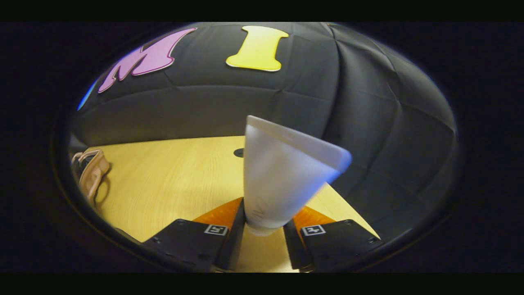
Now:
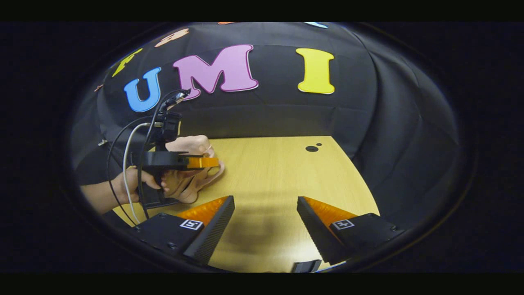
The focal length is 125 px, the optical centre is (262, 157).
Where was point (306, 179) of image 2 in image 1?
hidden
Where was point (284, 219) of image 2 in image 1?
out of view
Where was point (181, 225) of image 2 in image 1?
on the gripper
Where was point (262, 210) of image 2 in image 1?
out of view
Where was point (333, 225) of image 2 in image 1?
on the gripper
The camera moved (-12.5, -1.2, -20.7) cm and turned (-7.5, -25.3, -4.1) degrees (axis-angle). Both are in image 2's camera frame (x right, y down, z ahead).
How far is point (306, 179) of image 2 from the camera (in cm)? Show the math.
Match in image 1: hidden, so can't triangulate
Depth by eye ≈ 36.2 cm
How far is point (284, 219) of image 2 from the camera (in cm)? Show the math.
Match in image 1: out of view, so can't triangulate
Depth by eye ≈ 25.6 cm
